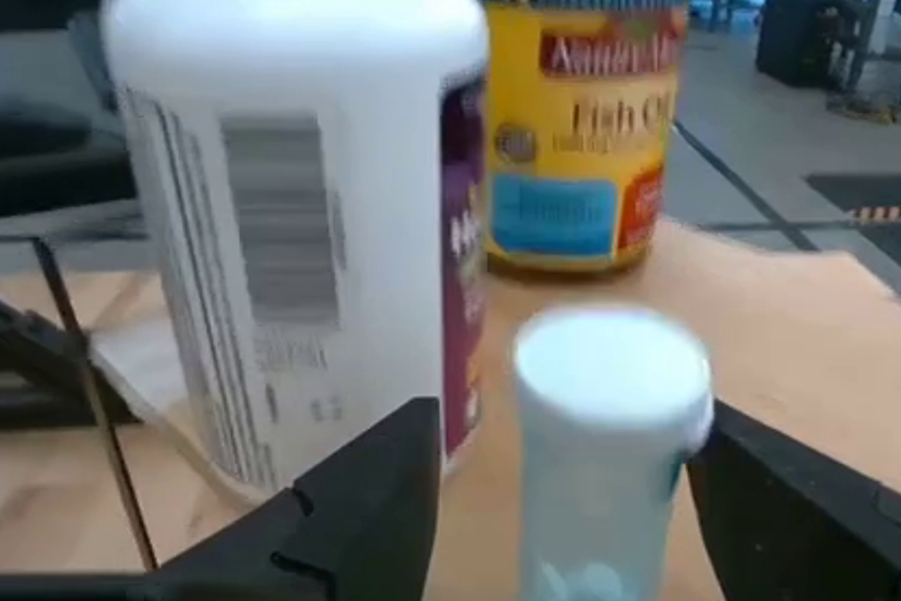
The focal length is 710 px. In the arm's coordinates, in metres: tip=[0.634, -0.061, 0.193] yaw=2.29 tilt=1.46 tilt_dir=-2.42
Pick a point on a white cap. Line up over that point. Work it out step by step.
White cap: pixel (612, 373)
Where the gripper would land: (572, 418)
Gap right in the image ≈ 0.004 m
Gap up in the image ≈ -0.008 m (measured parallel to the ground, though from here the point appears above the landing spot)
Image right, in the arm's axes = (cos(yaw), sin(yaw)) = (cos(2.29), sin(2.29)) = (-0.659, 0.752)
Image up, in the arm's axes = (-sin(yaw), cos(yaw)) = (-0.752, -0.659)
Move = gap right · image right + gap up · image up = 0.004 · (-0.659, 0.752) + (-0.008) · (-0.752, -0.659) = (0.003, 0.008) m
Target = tip + move = (0.634, -0.061) + (0.003, 0.008) = (0.637, -0.053) m
Distance to move = √(0.003² + 0.008²) = 0.009 m
Already lined up (within 0.02 m)? 0.009 < 0.02, so yes
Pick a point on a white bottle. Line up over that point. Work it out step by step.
White bottle: pixel (294, 33)
Where the gripper would land: (572, 418)
Gap right in the image ≈ -0.041 m
Gap up in the image ≈ 0.016 m
Image right, in the arm's axes = (cos(yaw), sin(yaw)) = (cos(2.29), sin(2.29)) = (-0.659, 0.752)
Image up, in the arm's axes = (-sin(yaw), cos(yaw)) = (-0.752, -0.659)
Move = gap right · image right + gap up · image up = -0.041 · (-0.659, 0.752) + 0.016 · (-0.752, -0.659) = (0.015, -0.041) m
Target = tip + move = (0.634, -0.061) + (0.015, -0.041) = (0.649, -0.102) m
Distance to move = √(0.015² + (-0.041)²) = 0.044 m
Already lined up (within 0.02 m)? 0.044 ≥ 0.02, so no
